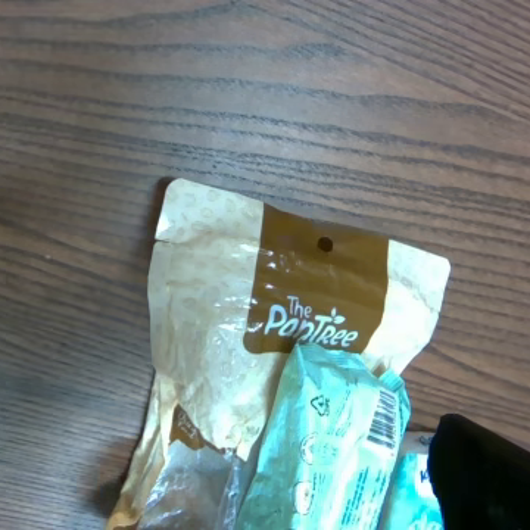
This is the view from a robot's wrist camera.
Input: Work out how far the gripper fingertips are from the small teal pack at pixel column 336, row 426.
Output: About 125 millimeters
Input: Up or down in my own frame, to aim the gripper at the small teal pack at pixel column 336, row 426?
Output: Down
